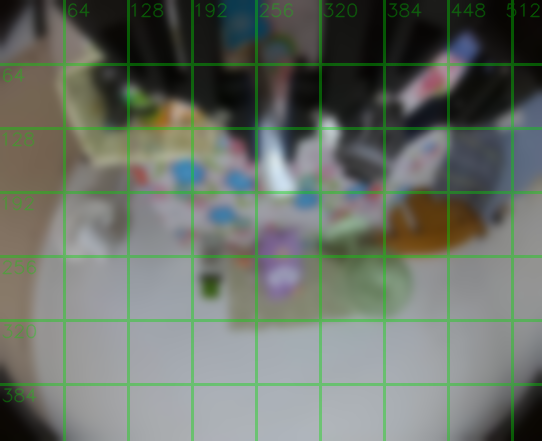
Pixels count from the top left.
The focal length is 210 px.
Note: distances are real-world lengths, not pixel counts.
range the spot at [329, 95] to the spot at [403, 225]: 36.7 inches
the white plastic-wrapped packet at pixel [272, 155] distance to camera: 4.5 inches
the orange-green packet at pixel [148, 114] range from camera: 8.8 inches
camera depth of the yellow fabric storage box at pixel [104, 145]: 8.9 inches
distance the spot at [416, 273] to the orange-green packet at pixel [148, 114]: 39.1 inches
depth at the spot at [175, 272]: 26.3 inches
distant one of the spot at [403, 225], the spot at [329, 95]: the spot at [403, 225]
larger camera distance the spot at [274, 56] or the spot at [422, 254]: the spot at [422, 254]
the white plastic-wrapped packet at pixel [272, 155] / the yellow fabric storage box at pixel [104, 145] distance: 11.2 inches
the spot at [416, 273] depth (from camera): 27.6 inches
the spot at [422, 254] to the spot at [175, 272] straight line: 40.0 inches
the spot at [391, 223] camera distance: 32.3 inches
